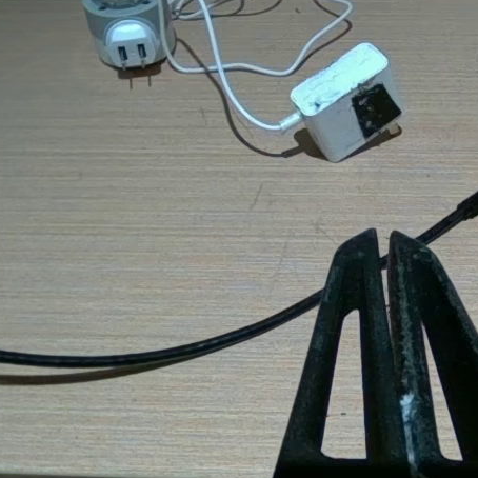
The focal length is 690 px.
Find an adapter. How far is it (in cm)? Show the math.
Location: (349, 102)
Opposite edges: (309, 129), (391, 74)
Span in pixels = sqrt((391 - 309)^2 + (129 - 74)^2) = 99 px
Actual span ≈ 5.8 cm
Depth = focal length * actual span / span in pixels = 690 * 5.8 / 99 = 40.4 cm
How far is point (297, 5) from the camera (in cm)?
54.7
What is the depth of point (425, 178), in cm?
41.4
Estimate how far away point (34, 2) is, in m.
0.568
